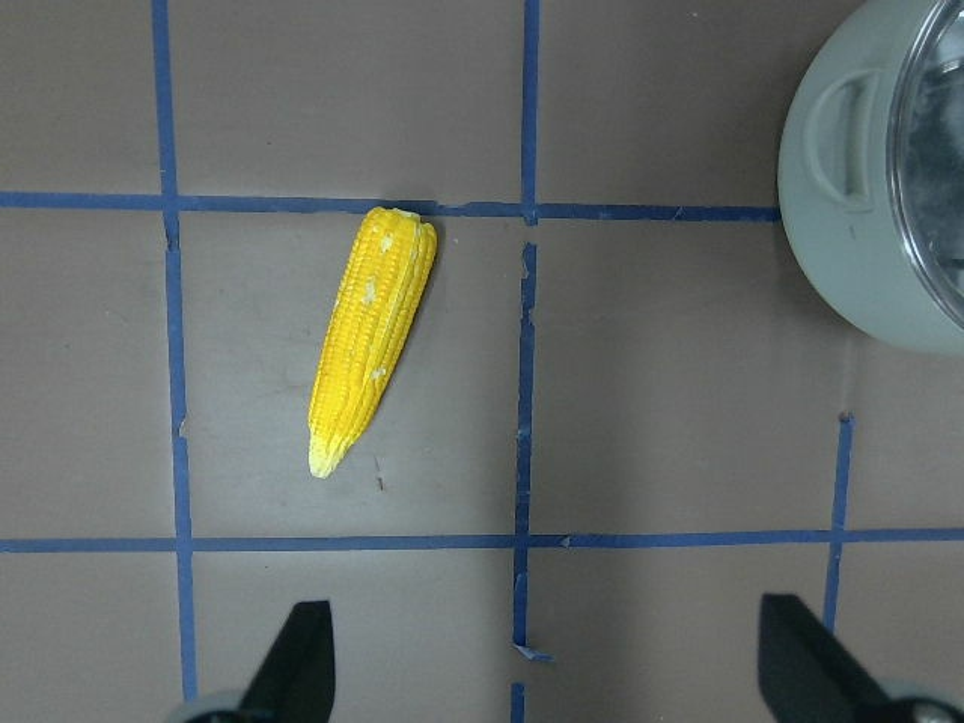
- Swiping the lid @ (922, 98) away from the gripper: left or right, from the camera's view?
- right
- Would a small pan to the right move the lid @ (922, 98) closer to the edge of the picture?
- no
